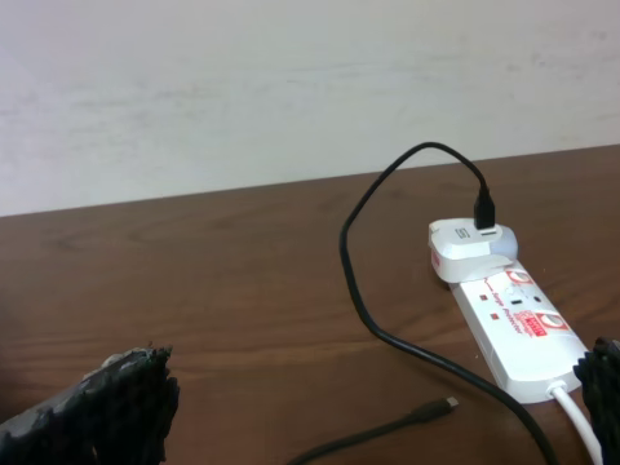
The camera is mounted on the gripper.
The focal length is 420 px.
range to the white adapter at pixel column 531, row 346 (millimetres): 284
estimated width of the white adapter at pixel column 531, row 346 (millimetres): 64
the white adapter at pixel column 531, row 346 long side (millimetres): 149
